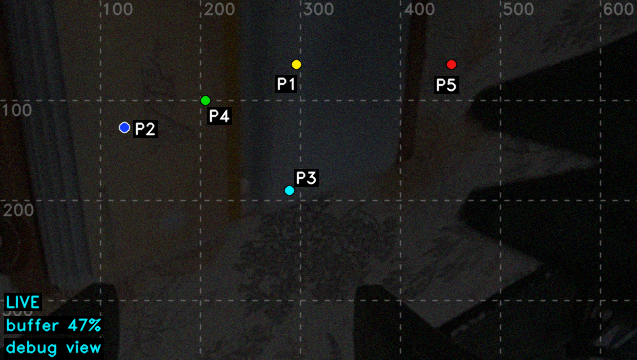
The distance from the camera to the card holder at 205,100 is 8.5 inches.
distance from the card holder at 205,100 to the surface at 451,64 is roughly 4.9 inches
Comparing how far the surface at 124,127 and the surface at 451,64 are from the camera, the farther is the surface at 451,64.
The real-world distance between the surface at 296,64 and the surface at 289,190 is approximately 1.8 inches.
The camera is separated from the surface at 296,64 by 9.3 inches.
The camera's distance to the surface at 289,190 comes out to 10.1 inches.
